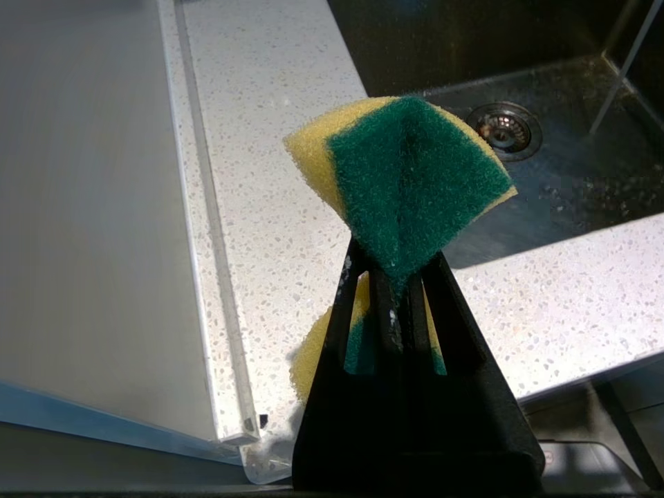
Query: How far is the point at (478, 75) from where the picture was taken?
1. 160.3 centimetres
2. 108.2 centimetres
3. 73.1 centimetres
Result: 3
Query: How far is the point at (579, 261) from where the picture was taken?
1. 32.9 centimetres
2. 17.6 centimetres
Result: 1
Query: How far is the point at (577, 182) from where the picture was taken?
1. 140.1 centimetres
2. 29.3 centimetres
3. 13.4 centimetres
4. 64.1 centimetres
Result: 4
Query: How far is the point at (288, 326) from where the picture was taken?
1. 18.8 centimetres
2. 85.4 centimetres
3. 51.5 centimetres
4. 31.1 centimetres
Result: 4
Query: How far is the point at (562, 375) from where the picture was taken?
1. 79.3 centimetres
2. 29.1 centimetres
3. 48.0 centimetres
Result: 2
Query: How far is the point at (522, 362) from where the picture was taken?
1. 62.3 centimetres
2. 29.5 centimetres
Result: 2
